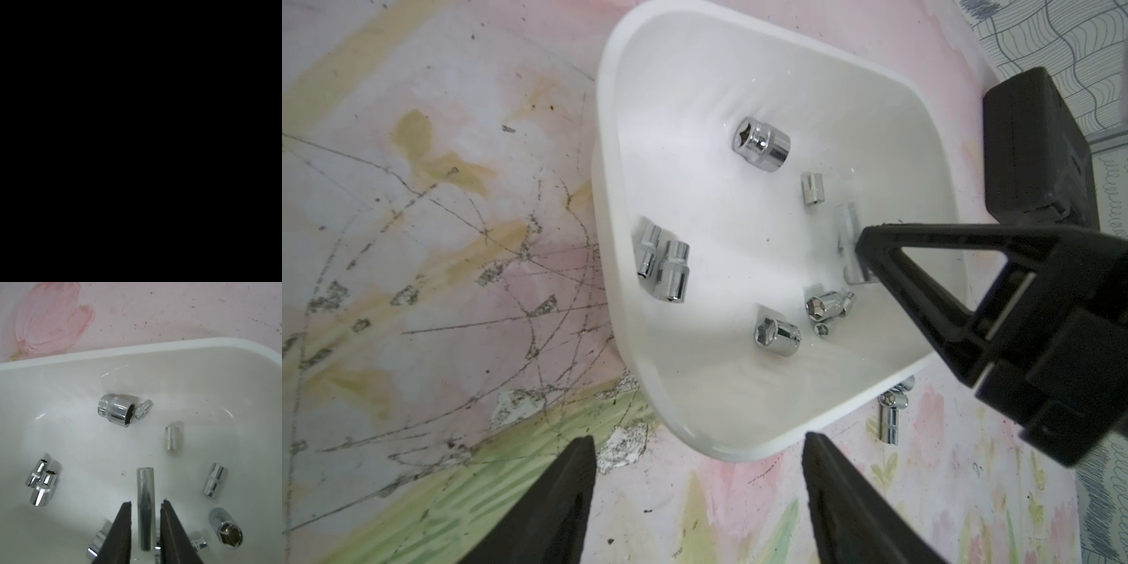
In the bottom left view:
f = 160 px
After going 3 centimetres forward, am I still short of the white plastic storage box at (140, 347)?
Yes
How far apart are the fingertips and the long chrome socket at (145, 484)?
2.2 centimetres.
